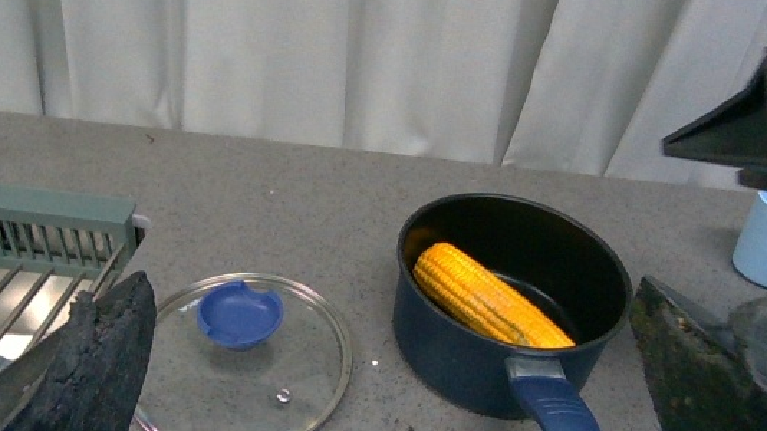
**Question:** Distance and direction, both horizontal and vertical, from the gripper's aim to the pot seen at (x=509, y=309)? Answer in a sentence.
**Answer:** To aim the arm at the pot seen at (x=509, y=309), jog it 0.118m to the right and 0.221m down.

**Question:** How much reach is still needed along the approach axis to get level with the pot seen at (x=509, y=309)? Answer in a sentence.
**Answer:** Along where the gripper points, the separation between its tips and the pot seen at (x=509, y=309) is 0.243m.

